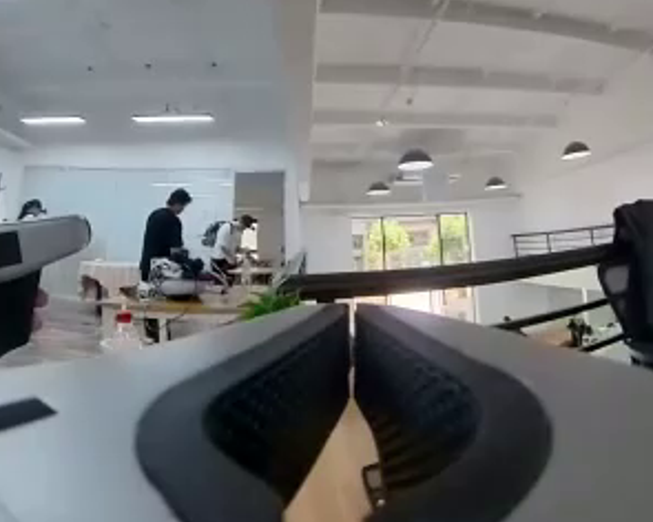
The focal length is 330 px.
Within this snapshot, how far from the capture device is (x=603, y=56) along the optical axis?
3.688 metres

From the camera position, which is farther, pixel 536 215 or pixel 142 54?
pixel 536 215

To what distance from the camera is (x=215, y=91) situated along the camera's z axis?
5.234 meters

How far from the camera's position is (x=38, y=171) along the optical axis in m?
5.666

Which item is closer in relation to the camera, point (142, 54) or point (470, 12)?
point (470, 12)

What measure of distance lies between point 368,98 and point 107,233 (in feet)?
18.025

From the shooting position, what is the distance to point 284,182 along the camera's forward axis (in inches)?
230.92

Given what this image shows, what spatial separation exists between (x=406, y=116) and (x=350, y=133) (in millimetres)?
1208

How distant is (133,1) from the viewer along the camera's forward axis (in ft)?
8.996

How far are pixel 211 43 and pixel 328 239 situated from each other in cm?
473.1

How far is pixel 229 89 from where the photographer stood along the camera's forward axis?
5216 millimetres

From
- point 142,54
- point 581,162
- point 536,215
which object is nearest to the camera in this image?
point 142,54

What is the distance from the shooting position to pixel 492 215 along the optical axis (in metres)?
7.479

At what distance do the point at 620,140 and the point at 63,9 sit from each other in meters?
8.904

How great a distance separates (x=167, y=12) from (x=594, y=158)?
761.7 centimetres

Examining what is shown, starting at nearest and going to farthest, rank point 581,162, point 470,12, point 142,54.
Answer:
point 470,12 < point 142,54 < point 581,162

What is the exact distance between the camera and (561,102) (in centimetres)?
530.7

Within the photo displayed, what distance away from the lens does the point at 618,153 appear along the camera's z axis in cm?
473.6

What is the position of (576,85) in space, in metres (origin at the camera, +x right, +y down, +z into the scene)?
(4.660, -2.900, 4.610)

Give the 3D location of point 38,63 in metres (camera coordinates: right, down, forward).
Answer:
(-4.748, -2.718, 3.822)

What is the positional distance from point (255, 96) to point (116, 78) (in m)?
2.473

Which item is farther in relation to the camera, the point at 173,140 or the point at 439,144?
the point at 439,144

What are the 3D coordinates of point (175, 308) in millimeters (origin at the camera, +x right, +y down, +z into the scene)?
(-860, 304, 1946)
